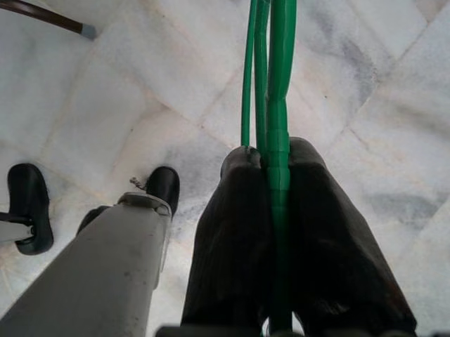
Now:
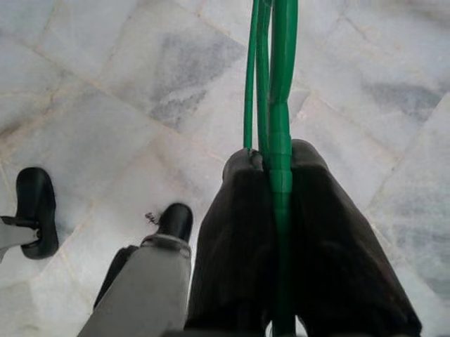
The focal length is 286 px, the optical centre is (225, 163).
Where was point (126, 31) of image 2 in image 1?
[129, 144]
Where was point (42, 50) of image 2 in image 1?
[43, 162]
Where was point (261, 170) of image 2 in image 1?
on the gripper
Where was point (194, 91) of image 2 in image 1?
[195, 205]
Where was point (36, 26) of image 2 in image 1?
[37, 138]
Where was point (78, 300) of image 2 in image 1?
out of view
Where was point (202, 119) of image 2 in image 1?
hidden
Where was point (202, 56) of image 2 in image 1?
[204, 170]
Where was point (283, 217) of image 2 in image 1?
on the gripper
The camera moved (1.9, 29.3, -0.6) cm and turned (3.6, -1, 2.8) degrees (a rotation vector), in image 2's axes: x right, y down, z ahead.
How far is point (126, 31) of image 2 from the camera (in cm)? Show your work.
In image 1: (129, 144)
Lens distortion: small
With the camera's turn undone = (129, 144) rotated by (-3.6, 1, -2.8) degrees = (134, 167)
Disparity in y = 167 - 31 = 136 px
Pixels from centre = 167 - 163 = 4 px
Depth = (focal length × move down - pixels from centre × move ahead) / disparity = (286 × 29.3 - 4 × (-0.6)) / 136 = (8379.8 - (-2.4)) / 136 = 8382.2 / 136 = 61.6 cm
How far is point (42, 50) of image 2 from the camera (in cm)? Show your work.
In image 1: (43, 162)
Lens distortion: small
With the camera's turn undone = (43, 162) rotated by (-3.6, 1, -2.8) degrees = (50, 189)
Disparity in y = 189 - 50 = 139 px
Pixels from centre = 189 - 163 = 26 px
Depth = (focal length × move down - pixels from centre × move ahead) / disparity = (286 × 29.3 - 26 × (-0.6)) / 139 = (8379.8 - (-15.6)) / 139 = 8395.4 / 139 = 60.4 cm
